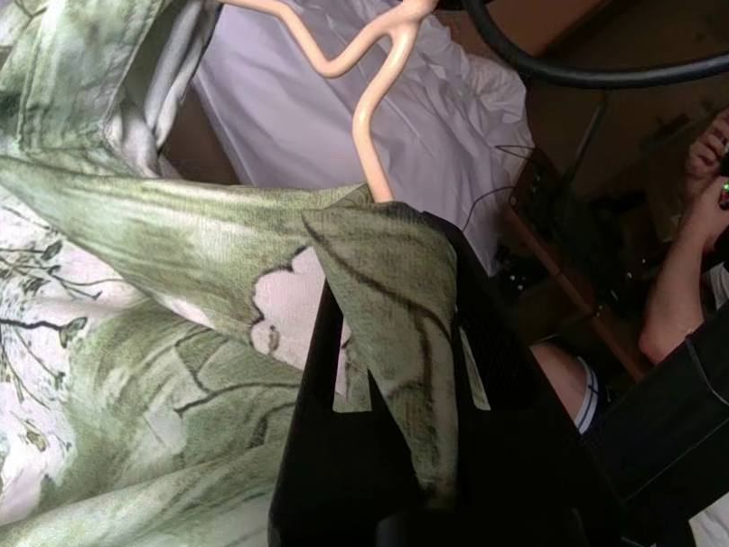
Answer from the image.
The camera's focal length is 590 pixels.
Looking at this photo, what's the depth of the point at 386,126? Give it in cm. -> 110.5
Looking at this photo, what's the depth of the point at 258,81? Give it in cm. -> 110.4
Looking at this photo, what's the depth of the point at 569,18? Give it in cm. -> 212.0
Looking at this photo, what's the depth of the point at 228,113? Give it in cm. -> 110.3
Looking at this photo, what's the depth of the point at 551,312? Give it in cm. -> 115.1
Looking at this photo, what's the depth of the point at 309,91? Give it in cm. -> 108.0
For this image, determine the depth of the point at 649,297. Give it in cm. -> 110.1
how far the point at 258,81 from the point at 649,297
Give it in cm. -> 84.1
